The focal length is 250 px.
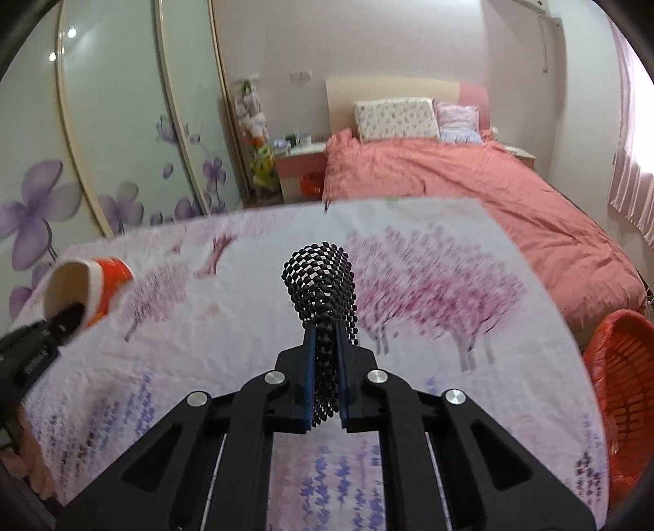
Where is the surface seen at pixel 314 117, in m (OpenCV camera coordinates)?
(-0.106, -1.292, 1.932)

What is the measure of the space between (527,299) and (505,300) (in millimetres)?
32

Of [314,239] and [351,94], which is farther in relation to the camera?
[351,94]

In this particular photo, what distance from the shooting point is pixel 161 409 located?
0.537 ft

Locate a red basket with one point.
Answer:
(621, 388)

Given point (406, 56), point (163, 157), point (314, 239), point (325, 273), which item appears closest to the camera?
point (325, 273)

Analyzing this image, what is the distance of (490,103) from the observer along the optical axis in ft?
5.461

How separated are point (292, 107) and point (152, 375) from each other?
2249 mm

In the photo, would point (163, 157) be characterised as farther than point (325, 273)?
Yes

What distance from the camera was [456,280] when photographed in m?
0.252

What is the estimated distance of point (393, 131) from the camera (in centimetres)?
169.6

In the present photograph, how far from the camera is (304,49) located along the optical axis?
1527 mm

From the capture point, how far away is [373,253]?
305mm

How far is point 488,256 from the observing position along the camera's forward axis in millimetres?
274

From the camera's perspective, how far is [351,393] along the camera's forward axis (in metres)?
0.072

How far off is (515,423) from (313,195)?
179.4 cm

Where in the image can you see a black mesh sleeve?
(321, 282)

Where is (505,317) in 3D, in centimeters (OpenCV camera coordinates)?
(17.7, 5.2, 20.2)

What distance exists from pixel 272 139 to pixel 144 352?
2241mm
